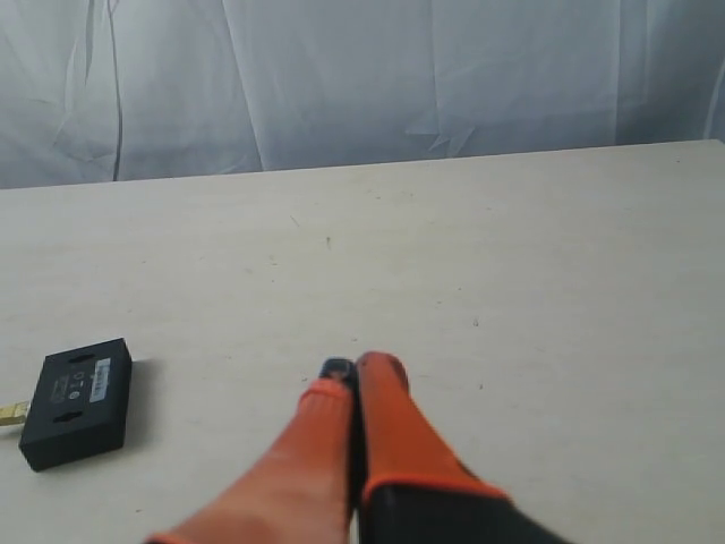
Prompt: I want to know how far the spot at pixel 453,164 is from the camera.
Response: 65.5 cm.

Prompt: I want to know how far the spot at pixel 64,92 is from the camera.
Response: 75.0 cm.

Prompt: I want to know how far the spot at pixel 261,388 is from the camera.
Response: 37.4 cm.

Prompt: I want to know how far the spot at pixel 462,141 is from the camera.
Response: 73.5 cm.

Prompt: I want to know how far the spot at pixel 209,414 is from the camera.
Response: 36.0 cm.

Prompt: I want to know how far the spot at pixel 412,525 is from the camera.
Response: 6.2 cm.

